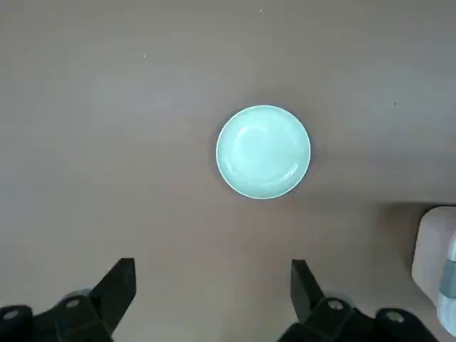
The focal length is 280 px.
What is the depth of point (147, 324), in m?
0.711
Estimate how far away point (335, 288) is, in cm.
65.5
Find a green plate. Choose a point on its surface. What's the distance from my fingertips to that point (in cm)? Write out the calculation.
Where the fingertips would meet: pixel (214, 264), depth ≈ 15.6 cm
Green plate: pixel (263, 142), depth ≈ 60.3 cm
Forward = object depth - fingertip depth = 60.3 - 15.6 = 44.7 cm
Right of the fingertips ≈ 8.4 cm
Down from the fingertips ≈ -12.1 cm
Distance = sqrt(forward^2 + right^2 + down^2) = sqrt(44.7^2 + 8.4^2 + (-12.1)^2) = 47.1 cm
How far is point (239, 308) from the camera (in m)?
0.683
